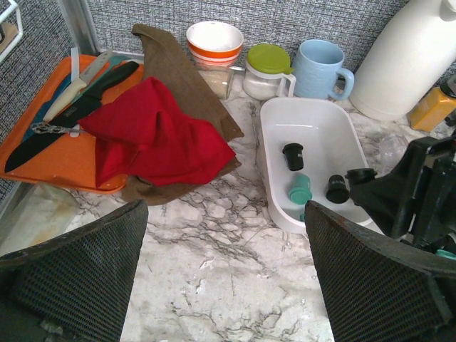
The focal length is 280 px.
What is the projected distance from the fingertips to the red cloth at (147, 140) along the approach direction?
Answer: 0.167 meters.
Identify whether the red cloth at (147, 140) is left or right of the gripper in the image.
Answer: Left.
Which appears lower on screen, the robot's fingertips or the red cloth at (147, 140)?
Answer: The robot's fingertips.
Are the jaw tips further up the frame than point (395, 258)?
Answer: Yes.
